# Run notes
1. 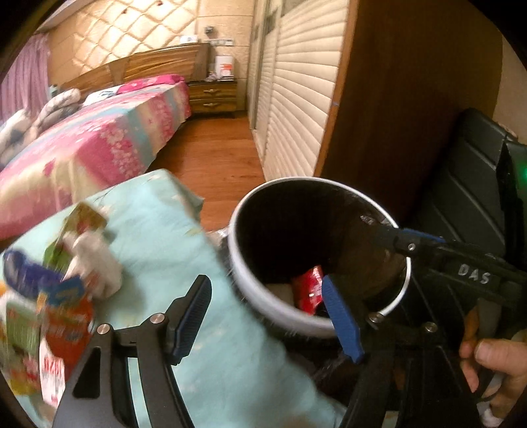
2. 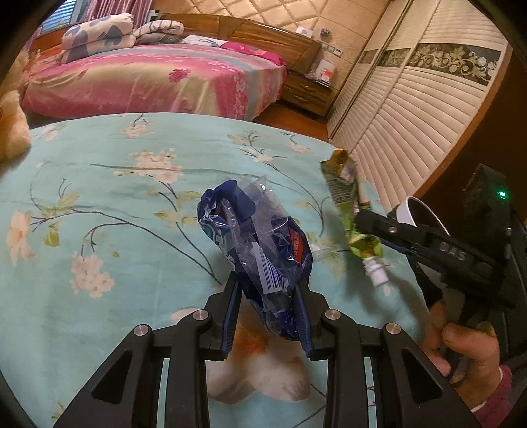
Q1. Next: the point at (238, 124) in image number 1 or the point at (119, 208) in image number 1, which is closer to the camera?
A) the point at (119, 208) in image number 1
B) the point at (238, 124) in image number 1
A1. A

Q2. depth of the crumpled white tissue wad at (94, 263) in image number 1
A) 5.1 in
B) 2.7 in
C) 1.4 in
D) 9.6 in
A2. A

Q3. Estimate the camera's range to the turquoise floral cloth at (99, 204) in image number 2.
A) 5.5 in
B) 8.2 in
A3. A

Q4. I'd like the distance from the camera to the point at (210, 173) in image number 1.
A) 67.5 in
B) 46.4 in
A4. B

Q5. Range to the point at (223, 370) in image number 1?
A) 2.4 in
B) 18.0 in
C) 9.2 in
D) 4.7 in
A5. D

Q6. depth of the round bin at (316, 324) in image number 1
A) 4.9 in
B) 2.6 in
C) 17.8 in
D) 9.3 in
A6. A

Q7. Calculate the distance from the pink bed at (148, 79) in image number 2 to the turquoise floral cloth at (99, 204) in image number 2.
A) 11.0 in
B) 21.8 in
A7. B

